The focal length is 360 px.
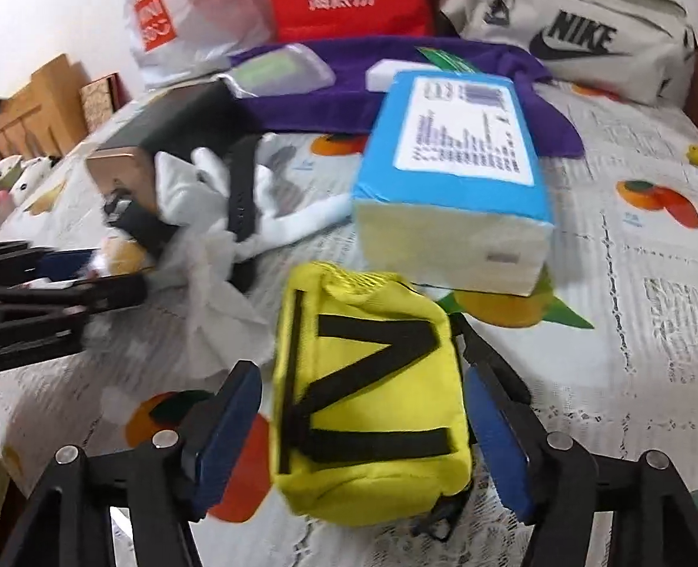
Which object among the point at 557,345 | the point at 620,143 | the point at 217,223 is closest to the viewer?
the point at 557,345

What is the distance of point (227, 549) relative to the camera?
0.369 ft

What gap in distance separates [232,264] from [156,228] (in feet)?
0.172

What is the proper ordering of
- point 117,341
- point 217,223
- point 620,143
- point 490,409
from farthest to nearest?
point 620,143 → point 217,223 → point 117,341 → point 490,409

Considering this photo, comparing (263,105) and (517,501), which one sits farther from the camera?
(263,105)

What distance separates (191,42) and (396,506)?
58.5 cm

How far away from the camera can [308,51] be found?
0.358 meters

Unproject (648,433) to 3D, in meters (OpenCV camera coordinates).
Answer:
(0.137, 0.071, 0.113)

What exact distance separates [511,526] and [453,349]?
78mm

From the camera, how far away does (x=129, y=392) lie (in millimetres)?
163

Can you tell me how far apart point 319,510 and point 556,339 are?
13.0 cm

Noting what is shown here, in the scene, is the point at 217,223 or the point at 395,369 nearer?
the point at 395,369

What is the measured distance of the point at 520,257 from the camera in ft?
0.491

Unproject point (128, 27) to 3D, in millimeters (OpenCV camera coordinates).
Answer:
(-384, -431, 416)

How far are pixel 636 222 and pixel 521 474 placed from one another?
0.222 m

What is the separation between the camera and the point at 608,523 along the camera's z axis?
0.096 metres

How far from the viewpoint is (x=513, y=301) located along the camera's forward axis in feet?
0.557

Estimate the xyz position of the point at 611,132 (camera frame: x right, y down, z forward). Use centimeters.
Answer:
(26.2, -15.1, 26.9)

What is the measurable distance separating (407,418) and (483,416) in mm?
34

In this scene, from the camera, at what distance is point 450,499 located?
119 millimetres

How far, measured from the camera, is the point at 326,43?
40.1cm

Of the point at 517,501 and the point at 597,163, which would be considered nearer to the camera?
the point at 517,501

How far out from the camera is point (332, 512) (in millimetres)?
99
